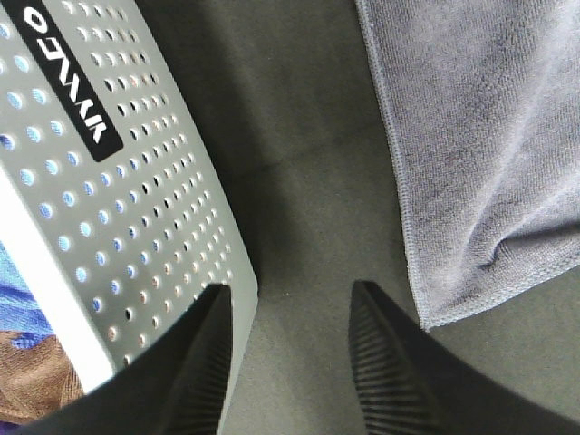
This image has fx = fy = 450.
Aligning the TCP with the brown cloth at <39, 381> requires a shift to the left.
The left/right gap between the gripper fingers and the perforated grey basket at <118, 226> measures 56mm left.
To face the perforated grey basket at <118, 226> head-on, the arm should shift in its camera frame up.
Measured left/right from the fingertips, the bright blue cloth at <21, 314> sits 141mm left.
Getting the TCP in line with the towel at <476, 77> takes 96mm right and 49mm up.
